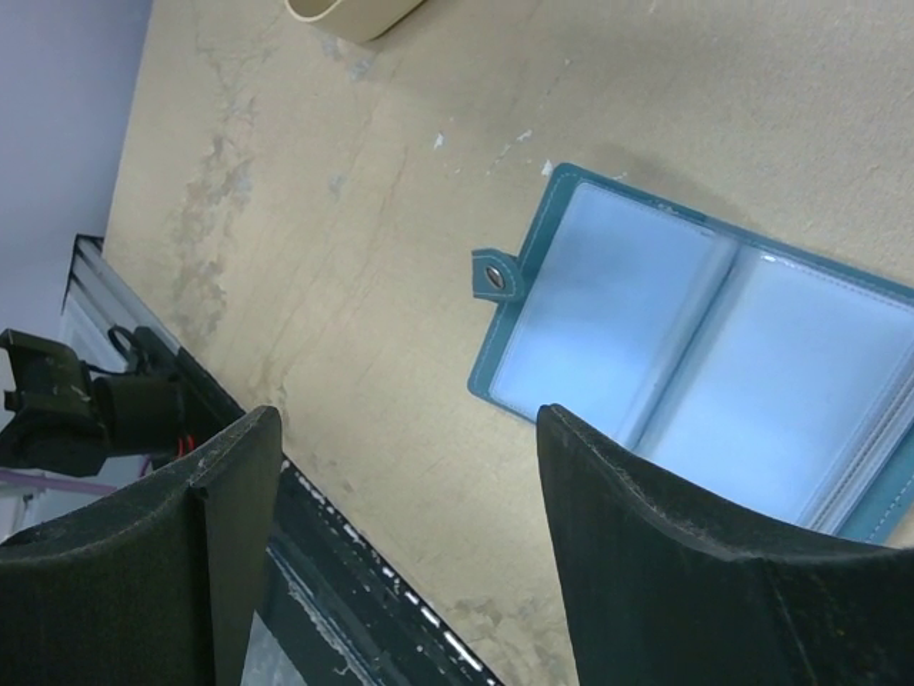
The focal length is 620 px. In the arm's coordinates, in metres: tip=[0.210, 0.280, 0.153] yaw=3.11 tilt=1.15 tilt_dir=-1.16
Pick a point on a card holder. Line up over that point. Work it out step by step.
Card holder: pixel (783, 375)
Where the gripper would land: (639, 408)
Error right in the image ≈ 0.052 m
Error up in the image ≈ 0.013 m
Image right, in the arm's axes = (cos(yaw), sin(yaw)) = (cos(3.11), sin(3.11)) = (-1.000, 0.032)
Image up, in the arm's axes = (-sin(yaw), cos(yaw)) = (-0.032, -1.000)
Move = error right * image right + error up * image up = 0.052 * (-1.000, 0.032) + 0.013 * (-0.032, -1.000) = (-0.052, -0.011) m
New position = tip + move = (0.210, 0.280) + (-0.052, -0.011) = (0.158, 0.269) m
Distance to move = sqrt((-0.052)^2 + (-0.011)^2) = 0.053 m
Lined up already (within 0.02 m)? 0.053 >= 0.02, so no
